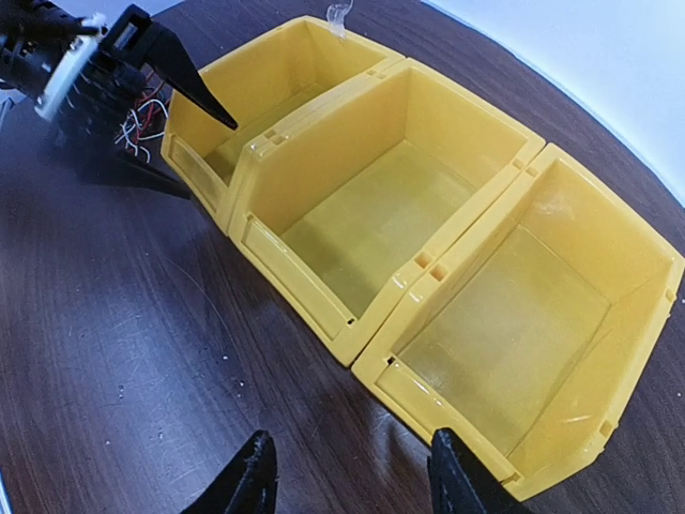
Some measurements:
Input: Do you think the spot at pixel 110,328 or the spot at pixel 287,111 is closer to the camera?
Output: the spot at pixel 110,328
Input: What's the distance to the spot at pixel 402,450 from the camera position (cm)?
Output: around 19.7 cm
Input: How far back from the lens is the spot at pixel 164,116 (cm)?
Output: around 35.0 cm
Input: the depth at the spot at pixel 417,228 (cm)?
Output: around 26.3 cm
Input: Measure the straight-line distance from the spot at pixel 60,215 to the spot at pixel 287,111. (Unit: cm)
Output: around 26.7 cm
